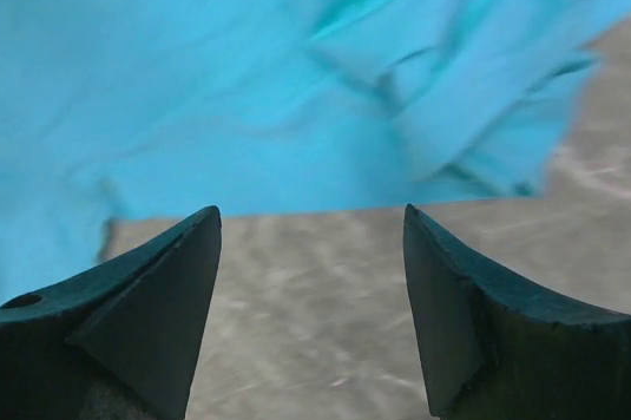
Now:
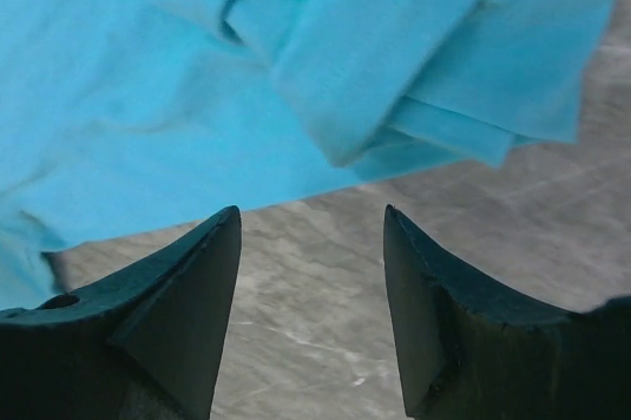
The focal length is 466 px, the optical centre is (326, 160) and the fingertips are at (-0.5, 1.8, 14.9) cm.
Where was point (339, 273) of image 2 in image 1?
[357, 276]
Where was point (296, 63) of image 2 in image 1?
[424, 102]
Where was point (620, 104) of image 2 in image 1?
[556, 183]
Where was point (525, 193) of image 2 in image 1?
[498, 231]
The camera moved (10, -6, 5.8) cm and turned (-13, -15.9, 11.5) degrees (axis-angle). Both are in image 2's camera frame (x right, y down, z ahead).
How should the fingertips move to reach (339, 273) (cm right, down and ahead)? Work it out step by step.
In image 1: (357, 276)
Lens distortion: small
Corrected for the turn = (357, 276) rotated by (13, 15.9, -11.5) degrees = (503, 150)
Parallax in x = 503 - 339 = 164 px
Pixels from centre = 503 - 326 = 177 px
Depth = (focal length * move right - pixels from centre * move ahead) / parallax = (466 * 10 - 177 * 5.8) / 164 = (4660 - 1026.6) / 164 = 3633.4 / 164 = 22.2 cm
Right of the camera = (x - centre x) * depth / focal length = (339 - 326) * 22.2 / 466 = 0.6 cm
Down from the camera = (y - centre y) * depth / focal length = (273 - 160) * 22.2 / 466 = 5.4 cm
From the fingertips = (right, down, depth) - fingertips = (0.6, 5.4, 22.2) - (-0.5, 1.8, 14.9) = (1.1, 3.6, 7.3) cm
Would the fingertips close on that exact spot? no
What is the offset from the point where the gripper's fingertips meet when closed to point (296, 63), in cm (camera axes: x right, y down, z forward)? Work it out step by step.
In image 1: (424, 102)
Lens distortion: small
Corrected for the turn = (424, 102) rotated by (13, 15.9, -11.5) degrees = (554, -60)
Parallax in x = 554 - 296 = 258 px
Pixels from centre = 554 - 326 = 228 px
Depth = (focal length * move right - pixels from centre * move ahead) / parallax = (466 * 10 - 228 * 5.8) / 258 = (4660 - 1322.4) / 258 = 3337.6 / 258 = 12.9 cm
Right of the camera = (x - centre x) * depth / focal length = (296 - 326) * 12.9 / 466 = -0.8 cm
Down from the camera = (y - centre y) * depth / focal length = (63 - 160) * 12.9 / 466 = -2.7 cm
From the fingertips = (right, down, depth) - fingertips = (-0.8, -2.7, 12.9) - (-0.5, 1.8, 14.9) = (-0.3, -4.5, -2.0) cm
Would the fingertips close on that exact spot? no
